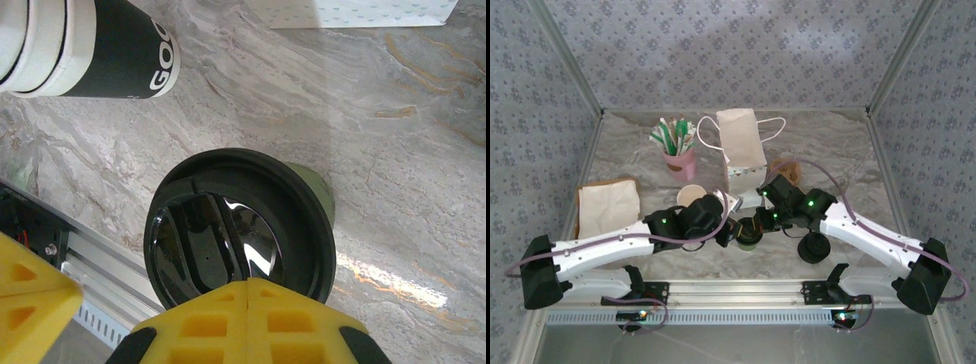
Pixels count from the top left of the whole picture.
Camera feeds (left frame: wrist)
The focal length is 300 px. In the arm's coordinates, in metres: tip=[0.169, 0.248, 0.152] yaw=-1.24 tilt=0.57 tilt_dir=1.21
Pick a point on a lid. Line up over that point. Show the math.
Lid: pixel (239, 228)
Spot straight below the gripper: (266, 275)
Error right in the image ≈ -0.010 m
Error up in the image ≈ 0.017 m
Image right, in the arm's axes = (cos(yaw), sin(yaw)) = (cos(-1.24), sin(-1.24)) = (0.325, -0.946)
Image up, in the arm's axes = (-sin(yaw), cos(yaw)) = (0.946, 0.325)
Move = error right × image right + error up × image up = -0.010 × (0.325, -0.946) + 0.017 × (0.946, 0.325) = (0.013, 0.015) m
Target = tip + move = (0.169, 0.248) + (0.013, 0.015) = (0.182, 0.263) m
Length of the move = √(0.013² + 0.015²) = 0.01985 m
Lined up before the move (within 0.02 m)? 0.01985 < 0.02, so yes
